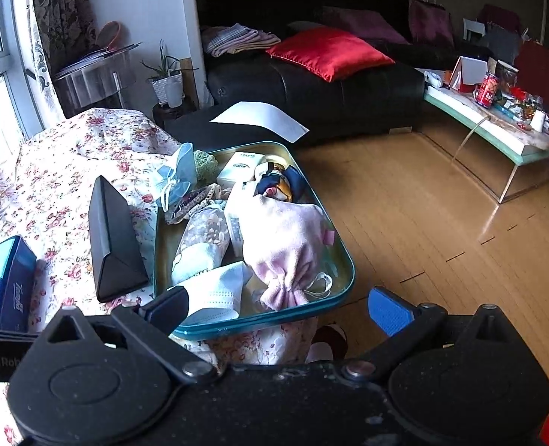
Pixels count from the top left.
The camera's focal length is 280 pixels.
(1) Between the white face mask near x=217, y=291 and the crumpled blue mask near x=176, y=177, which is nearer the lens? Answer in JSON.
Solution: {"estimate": "white face mask"}
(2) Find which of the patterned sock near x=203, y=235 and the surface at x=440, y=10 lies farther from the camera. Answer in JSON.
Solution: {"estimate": "surface at x=440, y=10"}
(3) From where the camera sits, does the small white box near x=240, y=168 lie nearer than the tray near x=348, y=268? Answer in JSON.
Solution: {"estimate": false}
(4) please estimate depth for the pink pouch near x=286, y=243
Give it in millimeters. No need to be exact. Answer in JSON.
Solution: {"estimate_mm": 233}
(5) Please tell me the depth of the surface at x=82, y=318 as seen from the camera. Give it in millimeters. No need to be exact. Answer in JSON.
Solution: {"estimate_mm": 68}
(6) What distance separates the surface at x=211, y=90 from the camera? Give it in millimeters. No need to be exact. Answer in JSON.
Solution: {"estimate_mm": 1000}
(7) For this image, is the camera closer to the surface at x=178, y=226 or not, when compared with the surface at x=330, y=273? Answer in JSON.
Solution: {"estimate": false}
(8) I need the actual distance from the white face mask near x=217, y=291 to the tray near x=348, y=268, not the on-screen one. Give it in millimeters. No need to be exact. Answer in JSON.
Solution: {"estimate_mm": 127}
